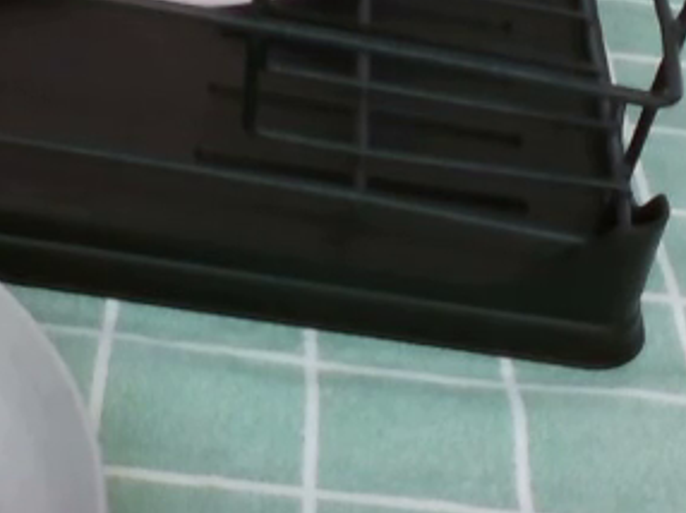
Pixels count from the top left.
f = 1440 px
Q1. i need the depth for the surface at [97, 17]
[cm] Tell me briefly.
A1. The depth at the surface at [97, 17] is 41.1 cm.

Q2. Can you tell how far the surface at [221, 190] is from the camera (cm)? Use a full sentence.
A2. From where the picture was taken, the surface at [221, 190] is about 36.1 cm away.

Q3. In this picture, how far from the camera is the surface at [20, 415] (cm)? Use a full sentence.
A3. Measured from the camera, the surface at [20, 415] is 29.4 cm away.

Q4. depth from camera for the surface at [137, 207]
[cm] Use a full sentence.
A4. The surface at [137, 207] appears at a camera distance of 35.2 cm.

Q5. What's the spatial distance between the surface at [538, 473] and the surface at [137, 207] (cm)? Use a full sentence.
A5. distance from the surface at [538, 473] to the surface at [137, 207] is roughly 11.5 cm

Q6. Let me know the depth of the surface at [538, 473]. [cm] Use a full sentence.
A6. The surface at [538, 473] appears at a camera distance of 32.5 cm.

